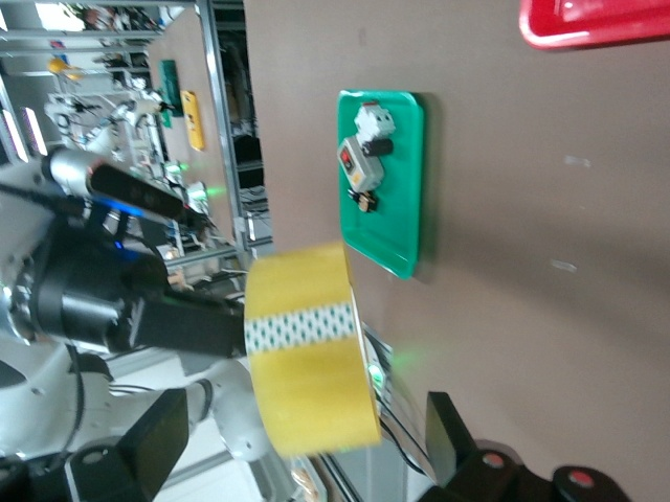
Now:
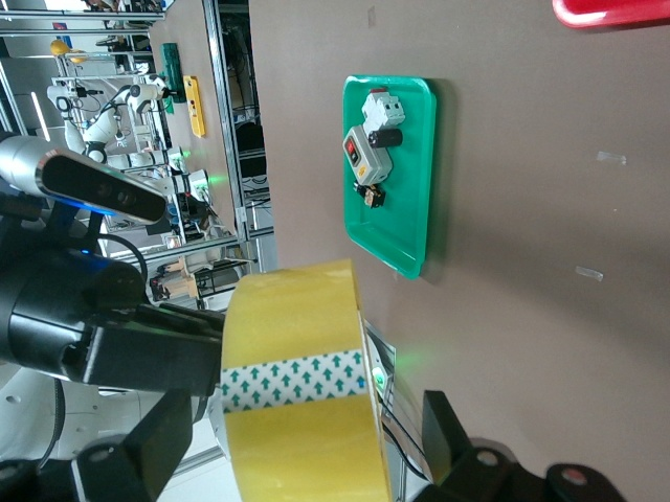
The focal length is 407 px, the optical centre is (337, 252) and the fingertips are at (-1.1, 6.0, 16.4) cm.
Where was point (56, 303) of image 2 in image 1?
[99, 286]
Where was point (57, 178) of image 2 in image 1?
[101, 181]
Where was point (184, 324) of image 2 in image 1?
[207, 303]
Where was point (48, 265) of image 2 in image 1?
[90, 256]
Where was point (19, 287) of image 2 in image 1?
[67, 273]
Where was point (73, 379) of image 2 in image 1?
[113, 350]
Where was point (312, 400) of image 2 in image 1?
[314, 343]
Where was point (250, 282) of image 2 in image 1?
[263, 262]
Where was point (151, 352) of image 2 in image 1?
[185, 320]
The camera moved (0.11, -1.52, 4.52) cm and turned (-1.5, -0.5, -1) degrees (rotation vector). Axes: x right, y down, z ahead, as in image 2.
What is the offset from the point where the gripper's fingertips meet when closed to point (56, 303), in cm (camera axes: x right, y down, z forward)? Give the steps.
Same point in image 1: (99, 286)
Lens distortion: small
Without the rotation = (99, 286) rotated by (1.5, 0.5, 1) degrees = (104, 271)
Parallax in x = 104 − 56 = 48 px
Pixels from centre = 104 − 337 = -233 px
Depth = (focal length × move right − pixels from centre × move ahead) ÷ parallax = (407 × 0.11 − (-233) × 4.52) ÷ 48 = (44.77 − (-1053.16)) ÷ 48 = 1097.93 ÷ 48 = 22.9 cm
Right of the camera ≈ -16.0 cm
Down from the camera ≈ 2.9 cm
From the fingertips = (right, down, depth) − fingertips = (-16.0, 2.9, 22.9) − (-1.1, 6.0, 16.4) = (-14.9, -3.1, 6.5) cm
Between the fingers? no
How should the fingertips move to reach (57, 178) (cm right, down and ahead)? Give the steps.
Same point in image 1: (101, 181)
Lens distortion: small
Without the rotation = (101, 181) rotated by (1.5, 0.5, 1) degrees = (106, 166)
Parallax in x = 106 − 57 = 49 px
Pixels from centre = 106 − 337 = -231 px
Depth = (focal length × move right − pixels from centre × move ahead) ÷ parallax = (407 × 0.11 − (-231) × 4.52) ÷ 49 = (44.77 − (-1044.12)) ÷ 49 = 1088.89 ÷ 49 = 22.2 cm
Right of the camera ≈ -15.5 cm
Down from the camera ≈ -4.1 cm
From the fingertips = (right, down, depth) − fingertips = (-15.5, -4.1, 22.2) − (-1.1, 6.0, 16.4) = (-14.4, -10.1, 5.8) cm
Between the fingers? no
